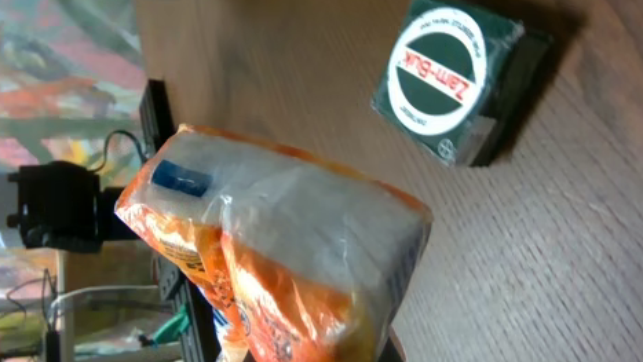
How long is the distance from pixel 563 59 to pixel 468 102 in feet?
0.13

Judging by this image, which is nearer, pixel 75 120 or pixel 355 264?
pixel 355 264

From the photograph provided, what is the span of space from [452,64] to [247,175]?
0.15 m

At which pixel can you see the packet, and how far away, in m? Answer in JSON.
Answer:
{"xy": [284, 255], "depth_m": 0.058}

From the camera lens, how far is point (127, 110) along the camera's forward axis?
113.0cm

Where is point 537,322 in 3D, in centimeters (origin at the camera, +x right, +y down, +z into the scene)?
(9.0, 5.9, 18.7)

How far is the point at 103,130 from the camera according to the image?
1.16m

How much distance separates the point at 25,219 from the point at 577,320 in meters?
0.47

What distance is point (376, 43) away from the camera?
272 millimetres

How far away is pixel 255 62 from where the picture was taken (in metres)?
0.40

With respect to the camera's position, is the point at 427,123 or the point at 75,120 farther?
the point at 75,120

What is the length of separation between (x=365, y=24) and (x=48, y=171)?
0.37 meters

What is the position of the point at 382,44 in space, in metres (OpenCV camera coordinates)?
(0.036, -0.081, 0.267)

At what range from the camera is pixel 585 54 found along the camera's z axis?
175 mm

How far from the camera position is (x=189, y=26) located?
545 millimetres

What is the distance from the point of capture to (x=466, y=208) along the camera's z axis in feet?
0.71

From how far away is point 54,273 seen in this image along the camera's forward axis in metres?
1.64
